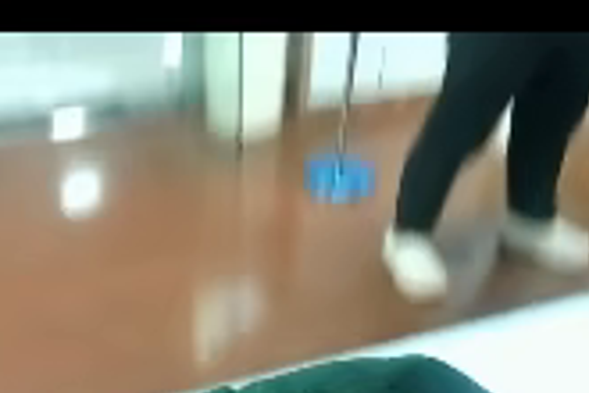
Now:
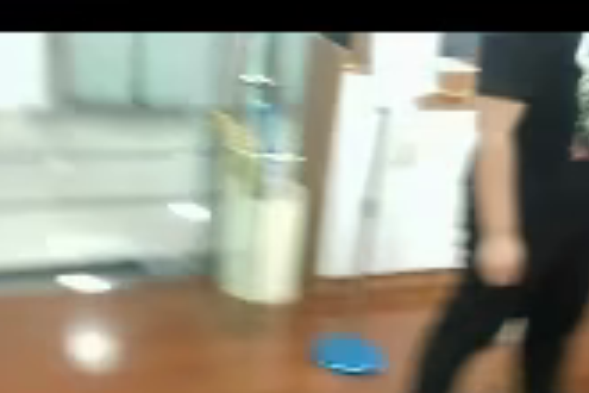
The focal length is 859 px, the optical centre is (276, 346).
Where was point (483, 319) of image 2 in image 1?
[476, 130]
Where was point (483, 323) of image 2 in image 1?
[476, 134]
